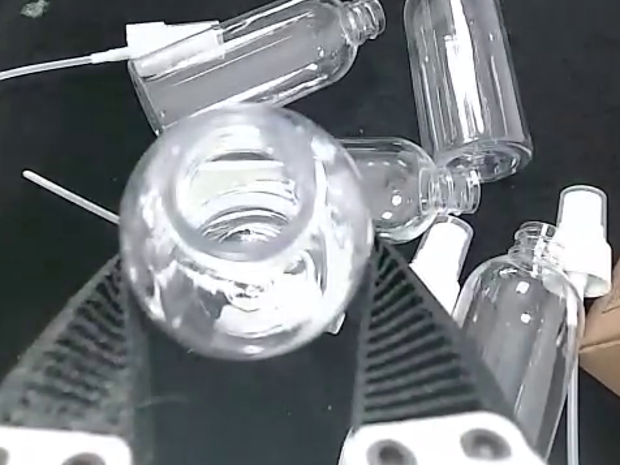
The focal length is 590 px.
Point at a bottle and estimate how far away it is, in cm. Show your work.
Pixel: (472, 124)
Opposite edges: (412, 75), (510, 52)
Apparent span = √((510 - 412)² + (75 - 52)²) = 101 px
True span ≈ 4.1 cm
Distance = focal length · true span / apparent span = 590 · 4.1 / 101 = 24.0 cm
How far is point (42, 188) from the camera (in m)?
0.249
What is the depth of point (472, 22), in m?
0.239
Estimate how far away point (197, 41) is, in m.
0.239
